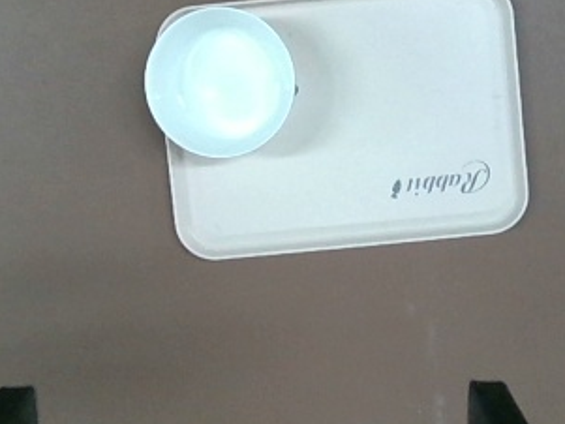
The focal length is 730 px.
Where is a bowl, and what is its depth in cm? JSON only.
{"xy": [218, 66], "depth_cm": 61.3}
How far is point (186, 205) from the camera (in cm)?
63.6
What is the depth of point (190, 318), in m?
0.64
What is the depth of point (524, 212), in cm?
63.0
